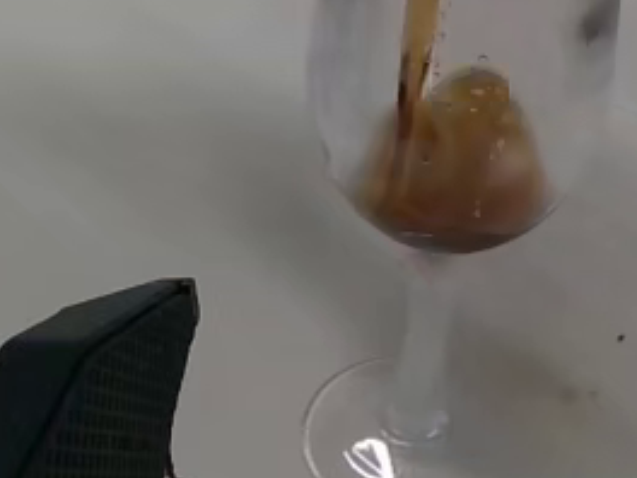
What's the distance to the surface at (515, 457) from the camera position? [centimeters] ~28.9 cm
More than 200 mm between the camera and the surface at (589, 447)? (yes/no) yes
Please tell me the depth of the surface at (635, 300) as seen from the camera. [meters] ~0.347 m
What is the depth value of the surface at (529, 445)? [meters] ~0.293 m
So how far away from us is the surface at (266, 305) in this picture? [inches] ~13.3 in
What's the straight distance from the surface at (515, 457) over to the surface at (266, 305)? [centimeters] ~10.3 cm
